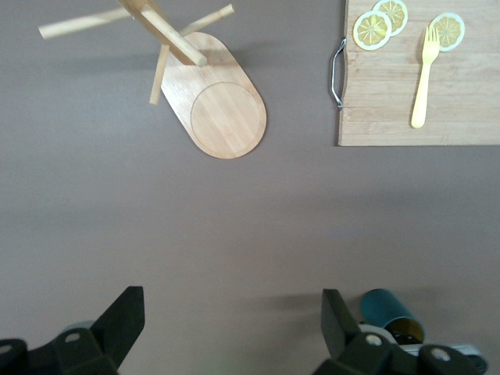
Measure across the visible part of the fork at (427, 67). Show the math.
True size ≈ 15.9 cm
Edges: (418, 127), (434, 28)
Size in the image = sqrt((434 - 418)^2 + (127 - 28)^2) = 100 px
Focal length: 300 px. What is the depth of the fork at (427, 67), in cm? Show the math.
Distance from the camera = focal length * true size / size in the image = 300 * 15.9 / 100 = 47.7 cm
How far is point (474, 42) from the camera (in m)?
0.500
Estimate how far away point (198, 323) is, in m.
0.613
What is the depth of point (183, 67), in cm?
50.2
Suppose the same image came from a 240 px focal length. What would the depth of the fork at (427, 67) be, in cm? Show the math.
Distance from the camera = focal length * true size / size in the image = 240 * 15.9 / 100 = 38.2 cm
